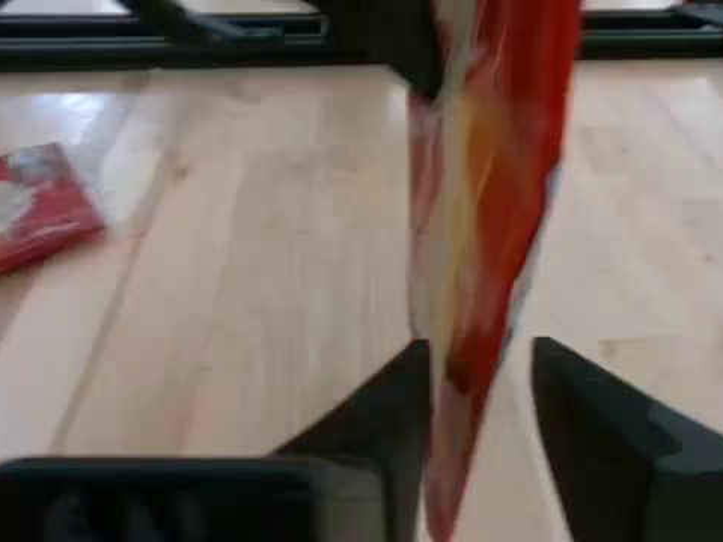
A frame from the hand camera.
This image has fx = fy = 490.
How much further along its pointing direction must the tool tip go to reach the level of the red popcorn bag at [23, 213]? Answer in centimetres. No need to be exact. Leave out the unit. 16
What is the lateral distance, with direction, from the gripper tips to the red popcorn bag at [23, 213]? Answer in centimetres. No need to be exact. Leave out the unit. Count right as positive. -23
